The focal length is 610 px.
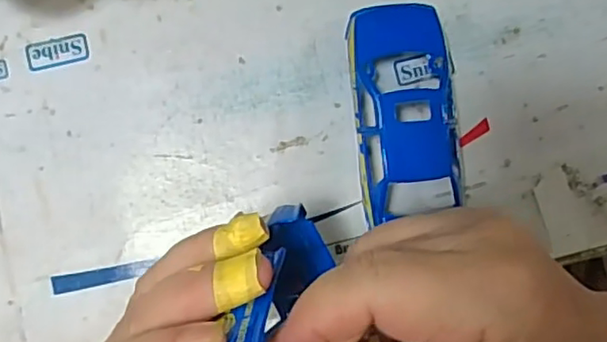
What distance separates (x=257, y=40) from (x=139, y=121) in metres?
0.08

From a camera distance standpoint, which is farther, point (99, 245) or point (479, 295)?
point (99, 245)

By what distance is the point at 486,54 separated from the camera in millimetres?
332

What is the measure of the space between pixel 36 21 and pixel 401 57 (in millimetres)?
203

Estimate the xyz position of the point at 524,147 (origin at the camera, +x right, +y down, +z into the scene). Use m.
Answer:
(0.122, -0.013, 0.328)

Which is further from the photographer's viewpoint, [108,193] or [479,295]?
[108,193]

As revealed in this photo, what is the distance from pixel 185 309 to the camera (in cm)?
19.0

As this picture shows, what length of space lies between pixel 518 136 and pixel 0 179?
0.28 meters

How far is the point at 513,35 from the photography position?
333 millimetres

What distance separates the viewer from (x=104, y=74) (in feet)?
1.10

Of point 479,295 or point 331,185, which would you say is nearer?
point 479,295

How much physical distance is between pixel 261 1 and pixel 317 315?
0.701ft

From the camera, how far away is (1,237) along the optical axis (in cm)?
32.9

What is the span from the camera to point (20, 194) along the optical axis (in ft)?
1.08

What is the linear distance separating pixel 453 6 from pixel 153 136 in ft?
0.60

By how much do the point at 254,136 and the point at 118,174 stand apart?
76 mm

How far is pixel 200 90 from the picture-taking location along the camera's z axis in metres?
0.33

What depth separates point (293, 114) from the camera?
33.3cm

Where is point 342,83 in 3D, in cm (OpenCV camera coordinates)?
(2.2, -4.8, 33.2)

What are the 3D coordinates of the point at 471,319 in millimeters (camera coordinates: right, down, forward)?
(45, 39, 162)

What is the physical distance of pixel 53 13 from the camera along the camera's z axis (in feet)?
1.11
